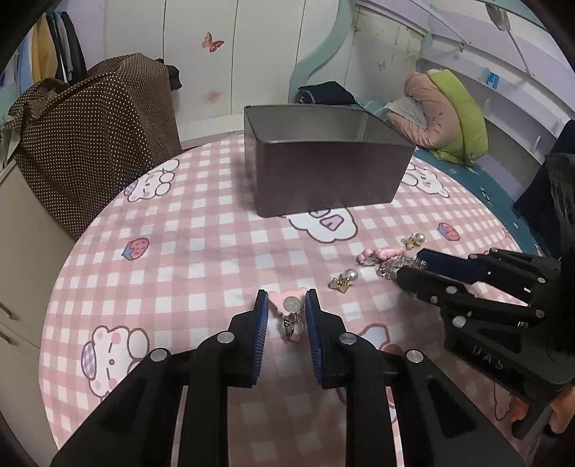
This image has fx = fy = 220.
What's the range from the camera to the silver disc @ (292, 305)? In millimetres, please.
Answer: Roughly 132 millimeters.
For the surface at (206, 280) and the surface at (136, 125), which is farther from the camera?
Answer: The surface at (136, 125) is further.
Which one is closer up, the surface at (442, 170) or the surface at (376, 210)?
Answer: It's the surface at (376, 210).
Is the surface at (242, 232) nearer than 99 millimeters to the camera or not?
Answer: no
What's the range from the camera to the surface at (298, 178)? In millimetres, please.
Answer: 163 millimeters or so.
